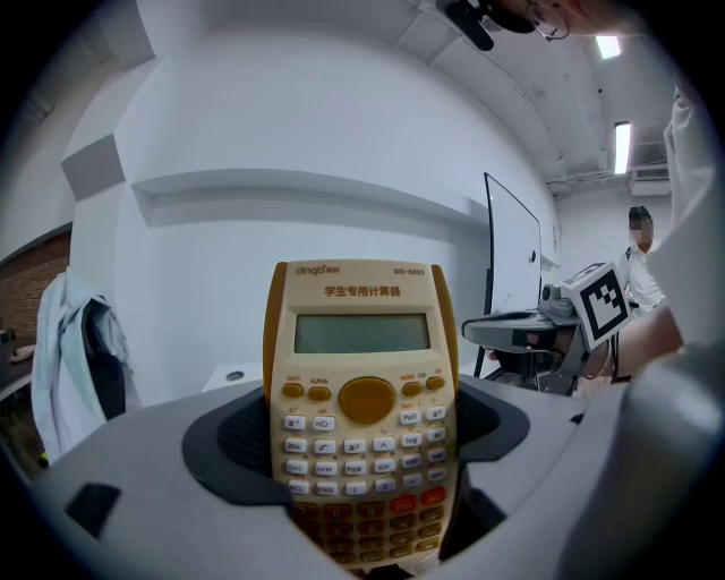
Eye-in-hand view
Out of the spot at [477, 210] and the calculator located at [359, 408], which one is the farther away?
The spot at [477, 210].
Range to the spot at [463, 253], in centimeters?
About 113.9 centimeters.
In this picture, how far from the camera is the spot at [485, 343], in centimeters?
About 17.6 centimeters.
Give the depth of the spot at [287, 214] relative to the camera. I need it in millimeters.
About 674 millimeters.
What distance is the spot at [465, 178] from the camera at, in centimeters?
About 89.7 centimeters.
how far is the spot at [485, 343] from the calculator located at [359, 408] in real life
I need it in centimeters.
About 19.1 centimeters.
